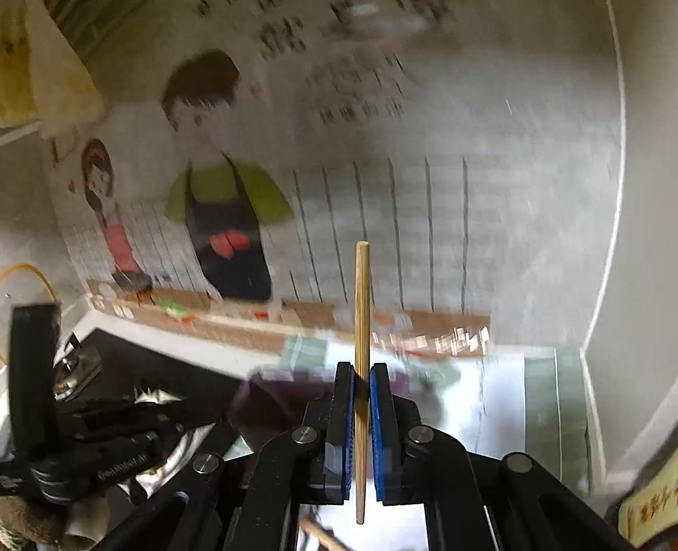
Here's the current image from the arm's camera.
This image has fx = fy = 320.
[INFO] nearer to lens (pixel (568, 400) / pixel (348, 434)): Pixel (348, 434).
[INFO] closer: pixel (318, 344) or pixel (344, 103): Pixel (344, 103).
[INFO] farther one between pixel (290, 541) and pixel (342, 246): Pixel (342, 246).
